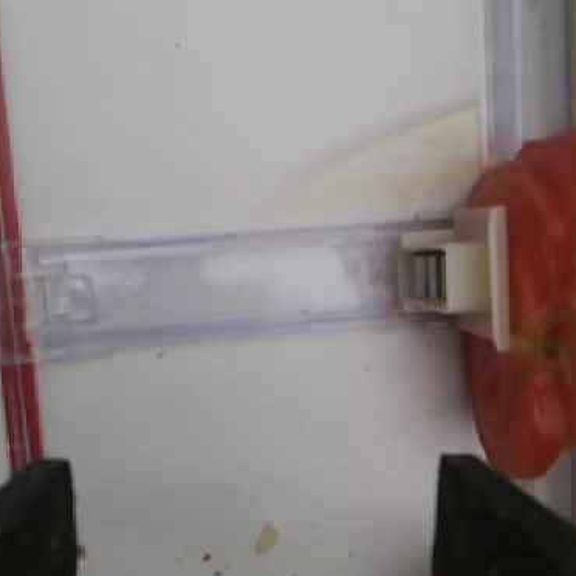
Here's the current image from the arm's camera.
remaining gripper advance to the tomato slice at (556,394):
87 mm
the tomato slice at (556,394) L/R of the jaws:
right
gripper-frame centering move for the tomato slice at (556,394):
right 84 mm; down 22 mm
